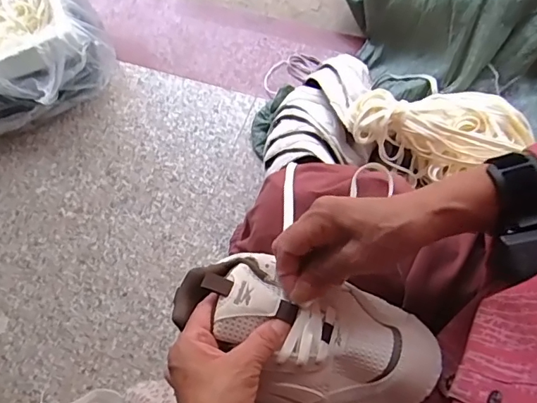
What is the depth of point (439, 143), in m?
0.699
